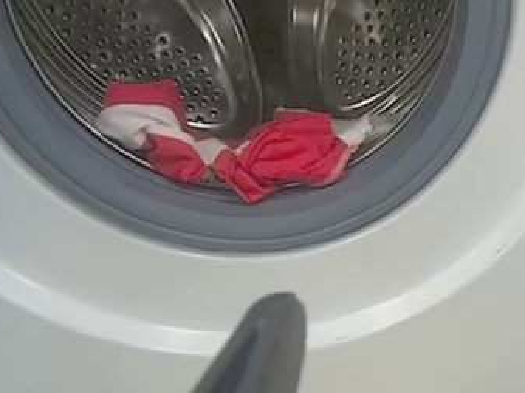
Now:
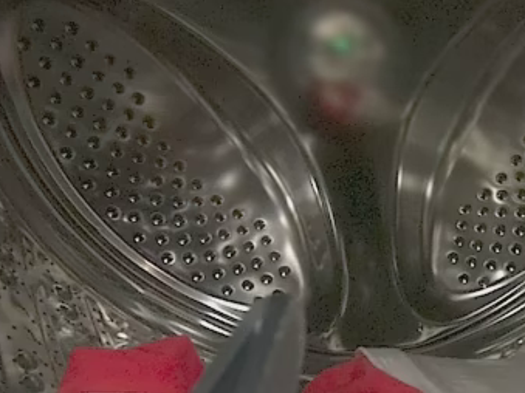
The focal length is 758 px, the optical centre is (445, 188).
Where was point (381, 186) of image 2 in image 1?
[282, 24]
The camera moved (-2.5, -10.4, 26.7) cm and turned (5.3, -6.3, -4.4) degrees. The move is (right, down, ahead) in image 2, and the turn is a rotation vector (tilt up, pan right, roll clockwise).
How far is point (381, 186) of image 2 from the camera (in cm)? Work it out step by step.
Match in image 1: (282, 24)
Lens distortion: small
Without the rotation = (282, 24) rotated by (-5.3, 6.3, 4.4) degrees = (379, 90)
Parallax in y = 90 - 186 = -96 px
Pixels from centre = 90 - 188 = -98 px
Depth = (focal length * move down - pixels from centre * move ahead) / parallax = (758 * (-10.4) - (-98) * 26.7) / (-96) = (-7883.2 - (-2616.6)) / (-96) = -5266.6 / (-96) = 54.9 cm
